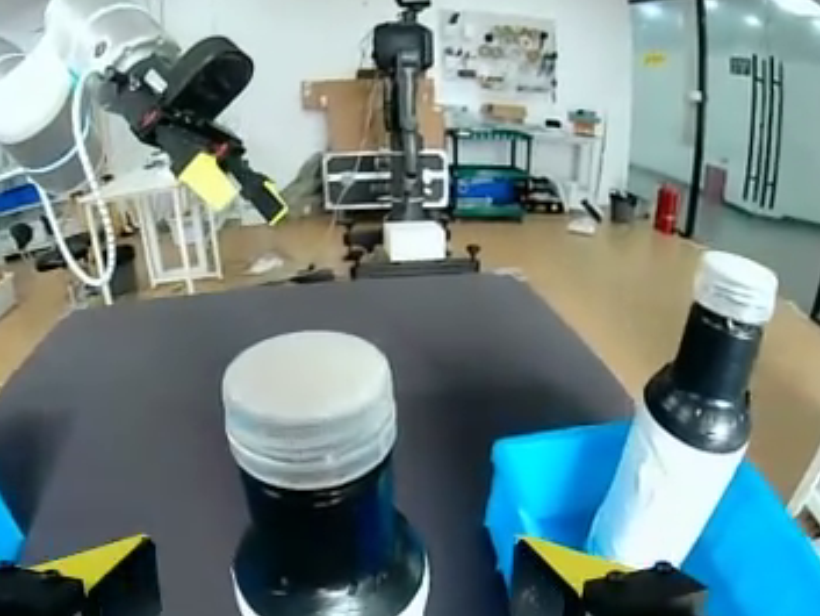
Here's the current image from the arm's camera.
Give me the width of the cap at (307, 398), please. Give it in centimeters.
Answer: 3.7
